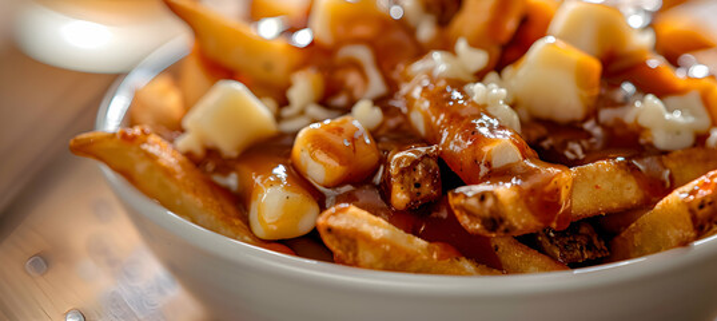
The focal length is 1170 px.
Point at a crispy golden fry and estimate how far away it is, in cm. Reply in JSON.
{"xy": [168, 181], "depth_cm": 27.3}
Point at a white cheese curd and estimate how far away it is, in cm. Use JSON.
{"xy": [226, 121], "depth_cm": 29.3}
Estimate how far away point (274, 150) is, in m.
0.29
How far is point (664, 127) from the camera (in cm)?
27.5
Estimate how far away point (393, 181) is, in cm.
25.4
